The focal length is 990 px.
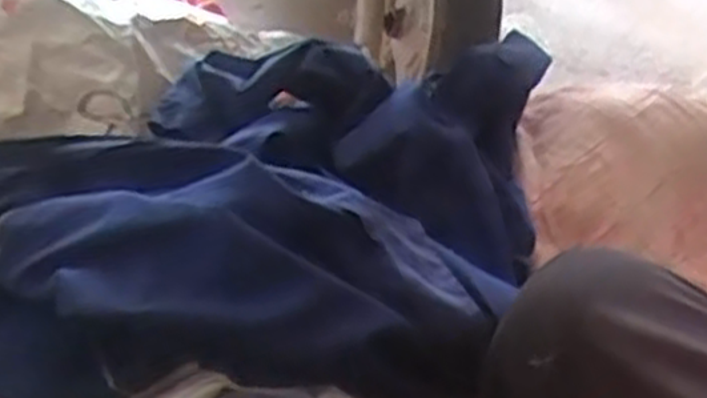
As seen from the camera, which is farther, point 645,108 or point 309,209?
point 645,108

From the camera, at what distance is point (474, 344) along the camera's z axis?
0.744 metres

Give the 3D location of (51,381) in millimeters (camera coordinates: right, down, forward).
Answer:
(-233, 141, 770)

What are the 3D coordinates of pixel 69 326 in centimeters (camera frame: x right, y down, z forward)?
(-20.7, 9.4, 72.9)

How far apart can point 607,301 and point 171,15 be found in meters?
0.623

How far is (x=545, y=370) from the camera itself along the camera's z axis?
500 mm

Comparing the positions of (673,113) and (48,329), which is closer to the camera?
(48,329)

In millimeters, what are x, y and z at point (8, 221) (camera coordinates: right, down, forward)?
(-264, 18, 771)

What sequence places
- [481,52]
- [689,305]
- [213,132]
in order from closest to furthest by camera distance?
[689,305]
[213,132]
[481,52]

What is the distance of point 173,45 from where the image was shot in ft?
3.103

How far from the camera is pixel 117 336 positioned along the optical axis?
0.713 m

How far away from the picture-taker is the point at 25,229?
29.85 inches

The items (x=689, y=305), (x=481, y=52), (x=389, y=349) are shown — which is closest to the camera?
(x=689, y=305)

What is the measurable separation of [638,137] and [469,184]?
191 millimetres

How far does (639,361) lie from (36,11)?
62.2 centimetres

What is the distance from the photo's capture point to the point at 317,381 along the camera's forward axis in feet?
2.335

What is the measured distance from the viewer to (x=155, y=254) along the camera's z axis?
0.710 m

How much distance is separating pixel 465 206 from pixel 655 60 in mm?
829

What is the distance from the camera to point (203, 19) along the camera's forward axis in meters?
1.000

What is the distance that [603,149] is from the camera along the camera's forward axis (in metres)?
0.942

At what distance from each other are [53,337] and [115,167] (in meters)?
0.136

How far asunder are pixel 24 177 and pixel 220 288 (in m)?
0.210

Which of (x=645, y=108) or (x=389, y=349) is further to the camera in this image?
(x=645, y=108)
